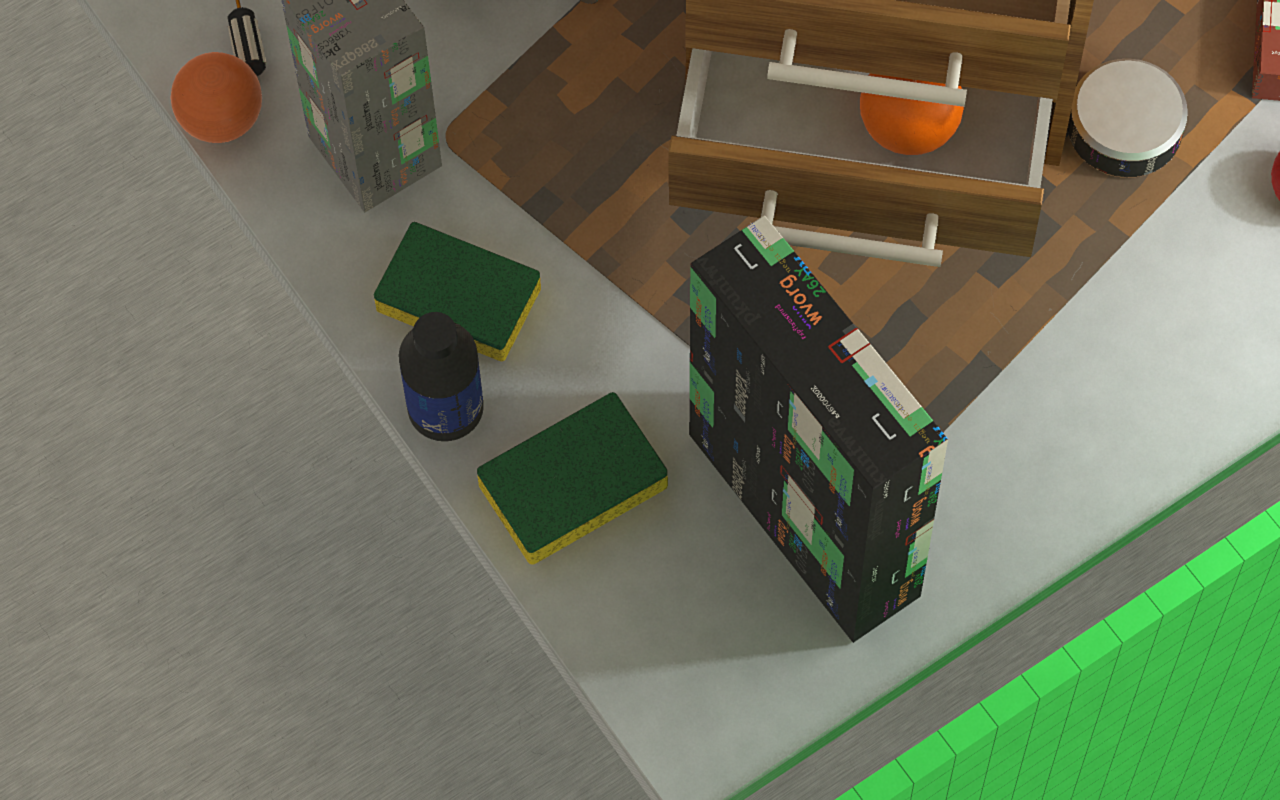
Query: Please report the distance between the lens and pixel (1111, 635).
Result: 2.34 metres
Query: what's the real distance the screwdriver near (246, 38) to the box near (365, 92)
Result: 0.22 metres
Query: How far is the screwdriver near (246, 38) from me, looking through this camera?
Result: 2.67 metres
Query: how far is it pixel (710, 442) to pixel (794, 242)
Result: 0.22 metres
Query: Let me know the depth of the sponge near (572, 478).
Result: 2.51 metres
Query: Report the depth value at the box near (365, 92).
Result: 2.48 metres
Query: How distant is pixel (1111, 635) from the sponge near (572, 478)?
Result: 0.41 metres
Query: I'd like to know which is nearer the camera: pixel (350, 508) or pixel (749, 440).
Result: pixel (749, 440)
